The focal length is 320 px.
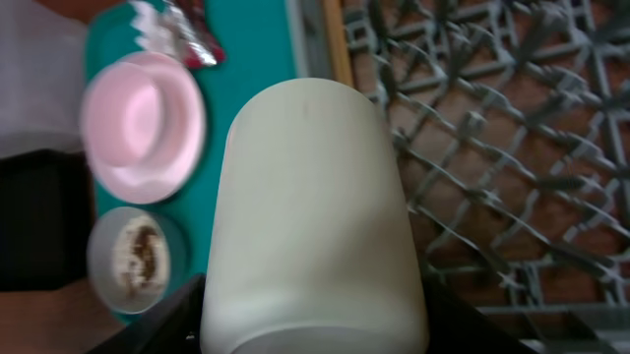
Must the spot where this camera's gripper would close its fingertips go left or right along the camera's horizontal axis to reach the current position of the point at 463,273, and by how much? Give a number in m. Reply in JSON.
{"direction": "right", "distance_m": 0.133}

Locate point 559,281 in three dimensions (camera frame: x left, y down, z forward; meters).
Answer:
(-0.197, 0.085, 0.252)

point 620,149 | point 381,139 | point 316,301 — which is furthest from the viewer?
point 620,149

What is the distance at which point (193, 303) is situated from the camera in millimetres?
81

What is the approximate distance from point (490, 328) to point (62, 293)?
581mm

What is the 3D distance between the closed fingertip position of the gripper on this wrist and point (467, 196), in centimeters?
23.1

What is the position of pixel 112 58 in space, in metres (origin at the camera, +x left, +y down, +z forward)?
(0.272, -0.160, 0.432)

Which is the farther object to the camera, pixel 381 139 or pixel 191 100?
pixel 191 100

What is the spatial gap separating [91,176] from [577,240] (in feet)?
1.82

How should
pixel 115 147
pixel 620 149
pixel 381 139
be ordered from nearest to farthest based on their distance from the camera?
pixel 381 139 → pixel 620 149 → pixel 115 147

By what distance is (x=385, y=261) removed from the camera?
7.5cm

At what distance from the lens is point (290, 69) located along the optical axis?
34.4cm

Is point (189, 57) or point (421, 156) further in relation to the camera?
point (189, 57)

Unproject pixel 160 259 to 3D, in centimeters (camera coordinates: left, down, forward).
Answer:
(18.2, 10.1, 38.2)

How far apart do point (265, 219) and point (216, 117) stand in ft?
1.06

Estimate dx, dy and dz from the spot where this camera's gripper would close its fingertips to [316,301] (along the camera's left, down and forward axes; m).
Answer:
(-0.001, -0.009, -0.030)

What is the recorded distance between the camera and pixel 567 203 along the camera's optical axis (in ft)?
0.82

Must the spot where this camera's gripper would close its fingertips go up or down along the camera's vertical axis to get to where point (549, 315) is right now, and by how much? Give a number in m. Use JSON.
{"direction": "down", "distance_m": 0.076}

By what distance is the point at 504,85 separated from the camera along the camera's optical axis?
0.875 ft

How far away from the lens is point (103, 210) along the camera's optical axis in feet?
1.38

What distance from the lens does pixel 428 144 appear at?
0.29 metres

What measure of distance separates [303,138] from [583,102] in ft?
0.87

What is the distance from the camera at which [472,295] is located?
27.8cm

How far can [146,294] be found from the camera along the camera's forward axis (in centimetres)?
37.7

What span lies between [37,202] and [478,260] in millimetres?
574

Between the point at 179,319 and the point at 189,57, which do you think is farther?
the point at 189,57

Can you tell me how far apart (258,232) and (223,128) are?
0.32 metres
